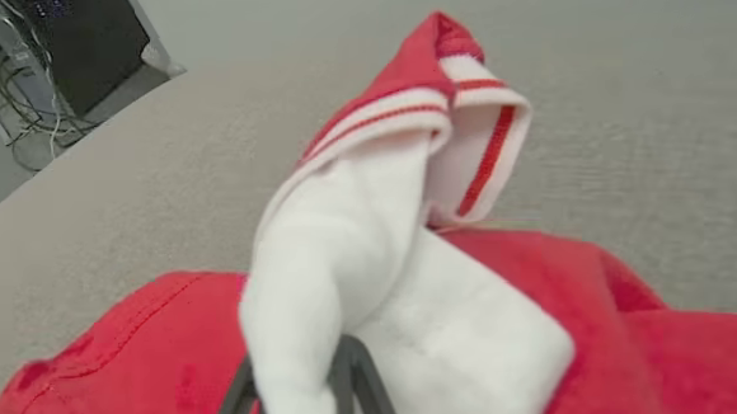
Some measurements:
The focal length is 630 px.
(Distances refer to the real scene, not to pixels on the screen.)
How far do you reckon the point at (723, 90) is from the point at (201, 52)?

approx 81.7 centimeters

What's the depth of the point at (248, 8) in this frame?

Depth: 89.3 centimeters.

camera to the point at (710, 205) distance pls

It's roughly 23.3 centimeters from the lens.

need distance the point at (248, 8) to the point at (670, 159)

They're about 73.3 centimeters apart.

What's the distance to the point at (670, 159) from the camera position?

Looks like 26.7 centimeters.

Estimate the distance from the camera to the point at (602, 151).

Looks like 29.1 centimeters.

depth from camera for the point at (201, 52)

The depth is 98.1 centimeters.

